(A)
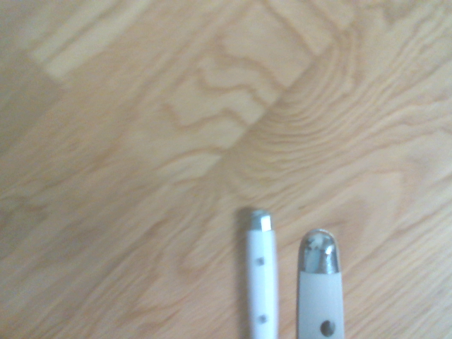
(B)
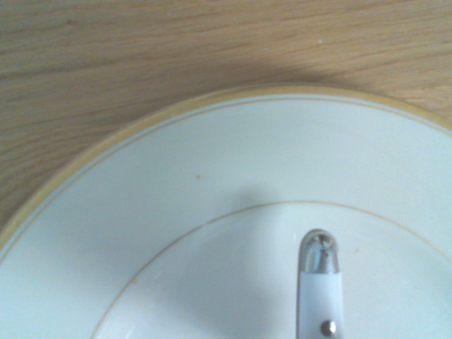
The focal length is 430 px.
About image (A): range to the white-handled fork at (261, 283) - 26 centimeters
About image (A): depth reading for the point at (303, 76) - 28 centimeters
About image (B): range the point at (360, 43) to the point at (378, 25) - 1 centimeter
